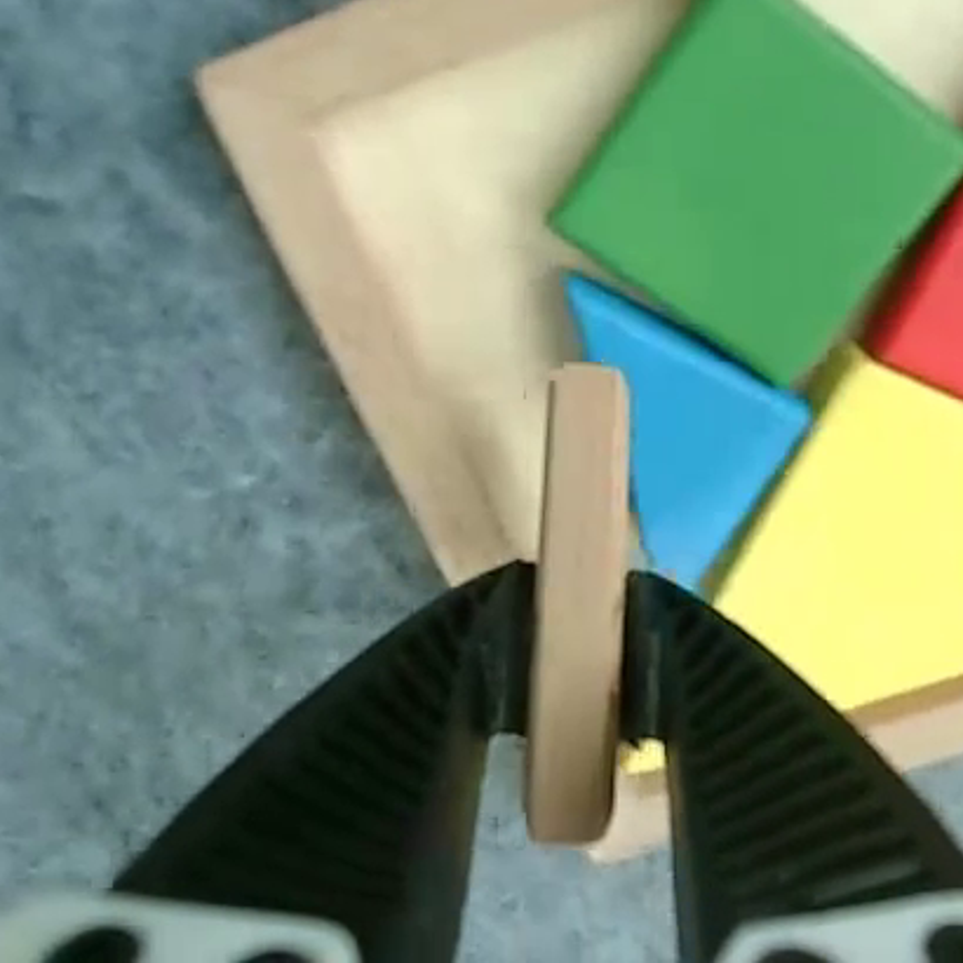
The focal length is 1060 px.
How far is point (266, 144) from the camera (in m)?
0.116
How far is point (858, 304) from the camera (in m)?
0.128
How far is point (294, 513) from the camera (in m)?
0.142
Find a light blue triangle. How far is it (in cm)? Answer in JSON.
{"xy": [719, 433], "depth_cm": 12.9}
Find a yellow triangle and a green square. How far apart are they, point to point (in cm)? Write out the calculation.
Yellow triangle: at (933, 541), depth: about 13.5 cm
Green square: at (759, 182), depth: about 11.8 cm
Difference across the image: about 4.9 cm
Depth difference = 13.5 - 11.8 = 1.7 cm
Straight-line distance = sqrt(difference across the image^2 + depth difference^2) = sqrt(4.9^2 + 1.7^2) = 5.2 cm
